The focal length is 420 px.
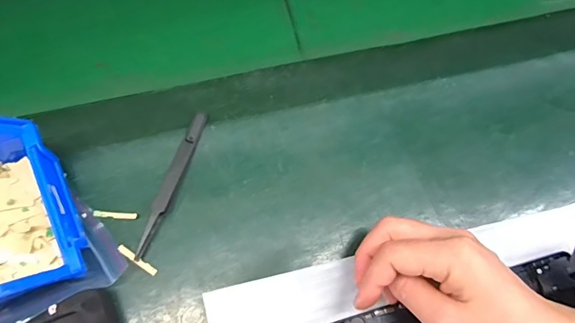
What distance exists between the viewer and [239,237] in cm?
29.7

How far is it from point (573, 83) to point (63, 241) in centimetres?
41.0

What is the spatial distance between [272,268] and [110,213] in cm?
11.9

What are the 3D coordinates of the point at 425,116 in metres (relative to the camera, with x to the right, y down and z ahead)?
(0.112, -0.036, 0.341)

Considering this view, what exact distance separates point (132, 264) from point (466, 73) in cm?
30.1

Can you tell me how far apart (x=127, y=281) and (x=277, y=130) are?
0.495ft

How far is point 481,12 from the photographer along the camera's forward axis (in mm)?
396

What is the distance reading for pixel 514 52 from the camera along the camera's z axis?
36.5 cm

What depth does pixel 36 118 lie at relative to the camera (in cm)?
30.9

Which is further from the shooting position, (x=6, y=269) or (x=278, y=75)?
(x=278, y=75)

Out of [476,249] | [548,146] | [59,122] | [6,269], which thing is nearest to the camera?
[476,249]

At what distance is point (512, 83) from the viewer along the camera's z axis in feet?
1.168

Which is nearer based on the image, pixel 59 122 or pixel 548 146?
pixel 59 122

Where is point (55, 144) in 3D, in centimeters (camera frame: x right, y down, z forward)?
(-16.7, -1.2, 30.4)

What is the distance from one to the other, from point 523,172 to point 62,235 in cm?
33.5

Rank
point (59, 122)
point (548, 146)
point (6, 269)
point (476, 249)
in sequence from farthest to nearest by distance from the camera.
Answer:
point (548, 146), point (59, 122), point (6, 269), point (476, 249)

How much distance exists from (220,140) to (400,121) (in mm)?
143

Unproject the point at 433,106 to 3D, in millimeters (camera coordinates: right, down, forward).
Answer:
(120, -45, 345)

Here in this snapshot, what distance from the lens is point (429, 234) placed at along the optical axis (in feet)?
0.839

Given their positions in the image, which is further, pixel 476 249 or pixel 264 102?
pixel 264 102

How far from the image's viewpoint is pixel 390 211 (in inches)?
12.33

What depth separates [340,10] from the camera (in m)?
0.390

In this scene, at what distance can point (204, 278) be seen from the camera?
0.936 feet
